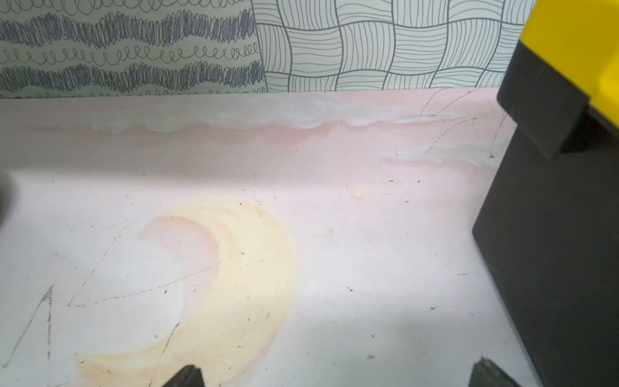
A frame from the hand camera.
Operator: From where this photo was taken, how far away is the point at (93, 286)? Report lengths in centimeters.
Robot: Around 21.4 cm.
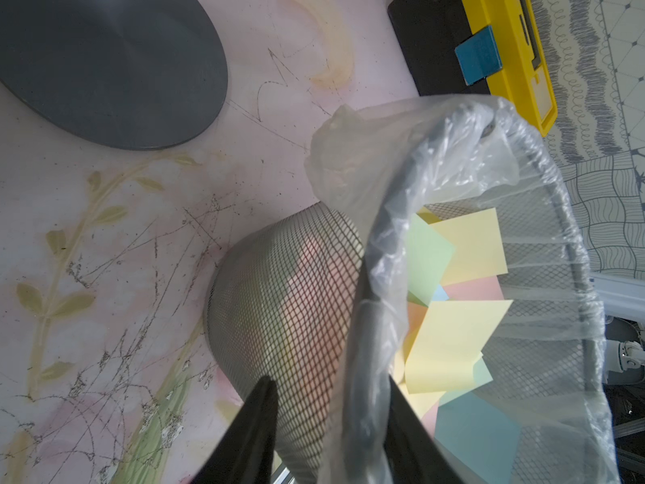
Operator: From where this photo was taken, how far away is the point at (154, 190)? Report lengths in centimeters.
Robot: Around 27.4 cm.
